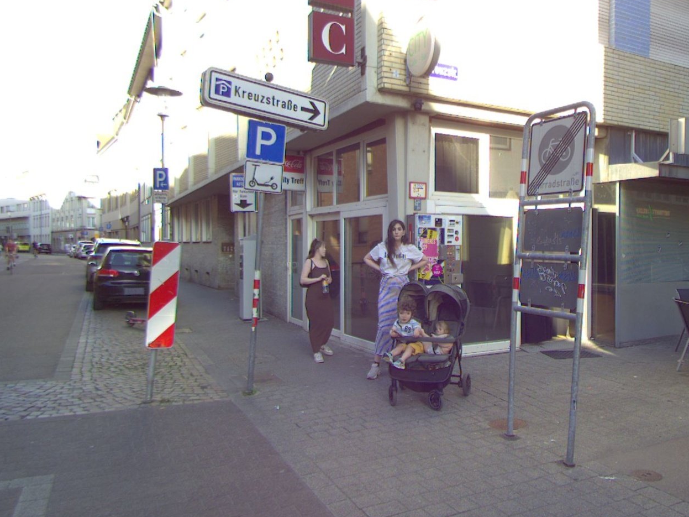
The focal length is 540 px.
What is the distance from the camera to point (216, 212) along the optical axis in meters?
18.6

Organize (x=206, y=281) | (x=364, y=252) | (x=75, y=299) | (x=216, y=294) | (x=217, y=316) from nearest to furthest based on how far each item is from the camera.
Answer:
(x=364, y=252)
(x=217, y=316)
(x=75, y=299)
(x=216, y=294)
(x=206, y=281)

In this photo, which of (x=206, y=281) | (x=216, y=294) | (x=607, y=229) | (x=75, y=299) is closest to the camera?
(x=607, y=229)

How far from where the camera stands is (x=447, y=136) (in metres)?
7.22

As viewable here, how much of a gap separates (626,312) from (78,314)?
414 inches

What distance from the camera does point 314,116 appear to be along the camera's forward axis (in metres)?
6.30

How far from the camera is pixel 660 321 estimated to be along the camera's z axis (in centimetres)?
828

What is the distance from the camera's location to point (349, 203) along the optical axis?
811 centimetres

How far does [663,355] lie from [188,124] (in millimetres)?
16029

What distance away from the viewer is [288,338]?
8.65m

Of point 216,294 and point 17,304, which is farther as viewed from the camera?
point 216,294

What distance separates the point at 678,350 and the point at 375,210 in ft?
15.2

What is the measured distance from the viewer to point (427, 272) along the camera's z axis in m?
6.57

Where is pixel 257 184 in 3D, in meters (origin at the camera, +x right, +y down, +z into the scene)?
(-0.93, -0.77, 5.99)

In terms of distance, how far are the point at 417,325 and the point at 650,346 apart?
4.18 metres

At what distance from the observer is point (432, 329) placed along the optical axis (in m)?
5.36

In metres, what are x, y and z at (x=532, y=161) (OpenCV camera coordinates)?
(1.54, -0.76, 4.32)

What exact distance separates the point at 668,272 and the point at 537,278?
5.74 m

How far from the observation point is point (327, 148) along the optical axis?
936 centimetres

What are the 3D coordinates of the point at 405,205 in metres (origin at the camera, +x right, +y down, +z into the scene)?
(0.77, -0.64, 6.76)

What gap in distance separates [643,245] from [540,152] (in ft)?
16.4

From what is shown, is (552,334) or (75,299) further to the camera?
(75,299)

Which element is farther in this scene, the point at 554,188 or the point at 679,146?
the point at 679,146
